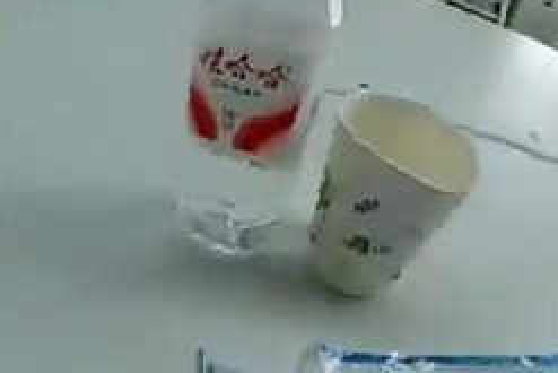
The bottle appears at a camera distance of fifteen centimetres.
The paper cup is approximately six centimetres in width.
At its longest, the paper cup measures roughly ten centimetres.
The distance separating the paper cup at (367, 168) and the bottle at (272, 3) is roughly seven centimetres.
